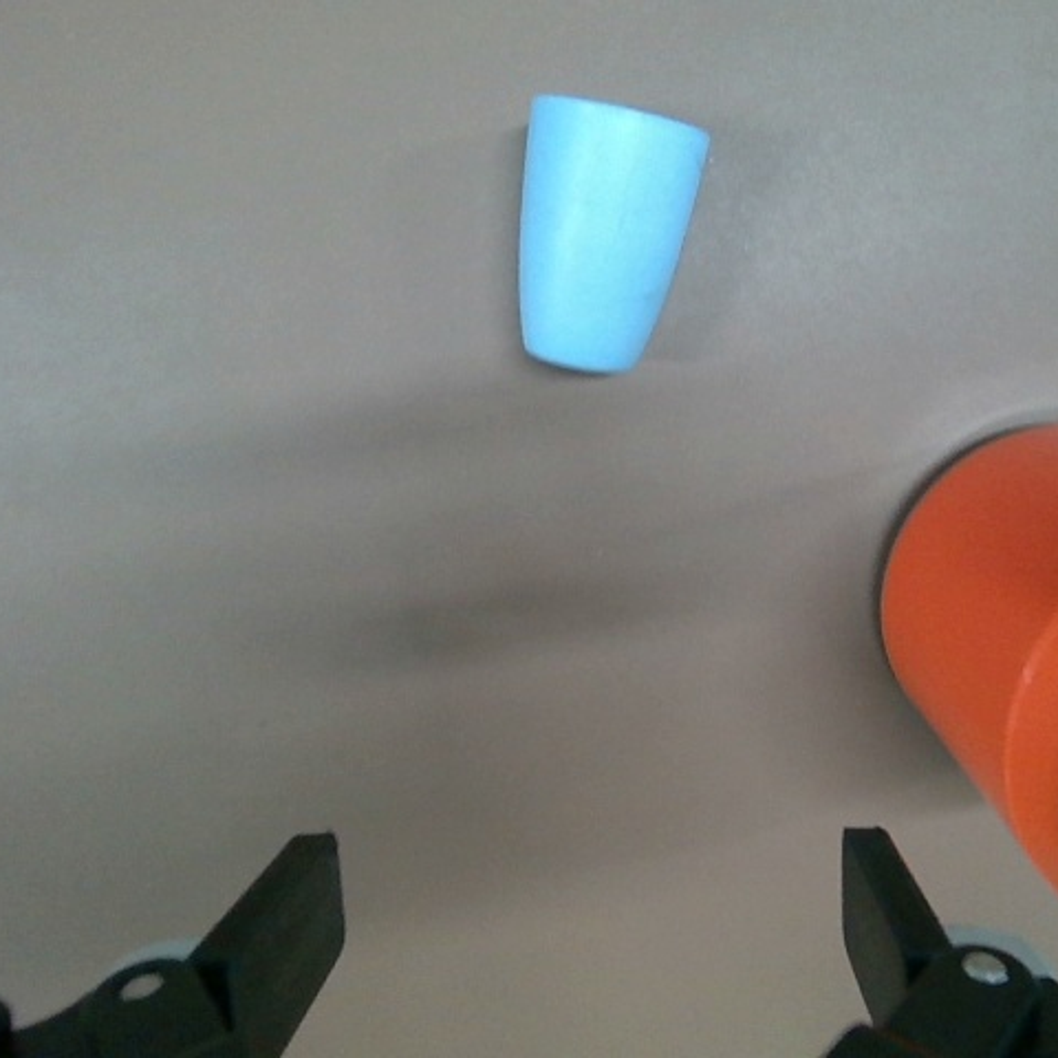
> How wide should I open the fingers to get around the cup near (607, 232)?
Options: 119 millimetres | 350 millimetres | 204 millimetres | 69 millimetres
69 millimetres
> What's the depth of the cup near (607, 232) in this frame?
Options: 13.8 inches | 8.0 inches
13.8 inches
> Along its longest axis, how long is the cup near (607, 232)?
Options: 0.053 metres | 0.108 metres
0.108 metres
